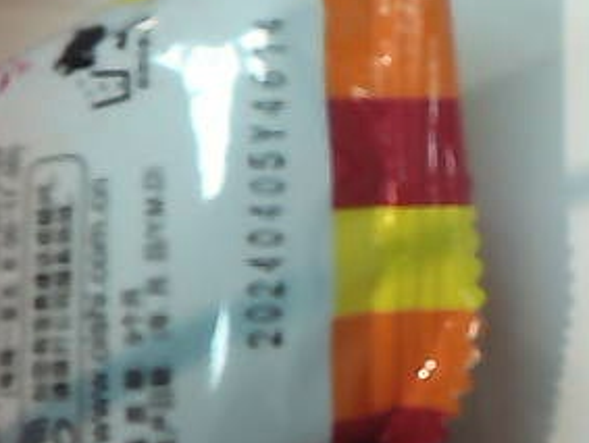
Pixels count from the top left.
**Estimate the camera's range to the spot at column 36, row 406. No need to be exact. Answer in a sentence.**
Relative to the camera, the spot at column 36, row 406 sits at a depth of 4 inches.

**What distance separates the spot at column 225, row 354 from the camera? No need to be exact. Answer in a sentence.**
The distance from the camera to the spot at column 225, row 354 comes out to 4 inches.

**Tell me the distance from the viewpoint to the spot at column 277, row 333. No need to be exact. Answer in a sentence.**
The camera is separated from the spot at column 277, row 333 by 4 inches.

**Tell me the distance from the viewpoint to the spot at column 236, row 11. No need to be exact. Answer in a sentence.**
From the viewpoint of this photo, the spot at column 236, row 11 is 4 inches away.

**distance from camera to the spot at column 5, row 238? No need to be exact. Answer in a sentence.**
The camera is separated from the spot at column 5, row 238 by 4 inches.

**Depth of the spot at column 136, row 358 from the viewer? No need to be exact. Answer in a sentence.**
From where the picture was taken, the spot at column 136, row 358 is about 4 inches away.

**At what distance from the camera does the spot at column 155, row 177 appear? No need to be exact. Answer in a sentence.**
The range from the camera to the spot at column 155, row 177 is 4 inches.

